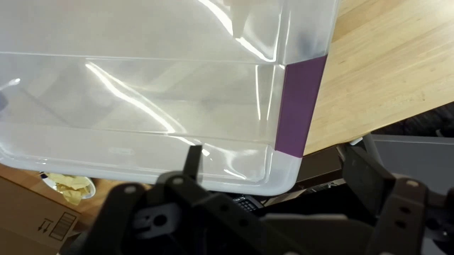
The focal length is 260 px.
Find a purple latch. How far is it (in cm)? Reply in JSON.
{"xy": [301, 106], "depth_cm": 23.2}
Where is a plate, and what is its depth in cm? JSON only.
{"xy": [92, 188], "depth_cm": 65.5}
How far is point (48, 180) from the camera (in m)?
0.66
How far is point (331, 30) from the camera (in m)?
0.19
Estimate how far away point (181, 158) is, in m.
0.30
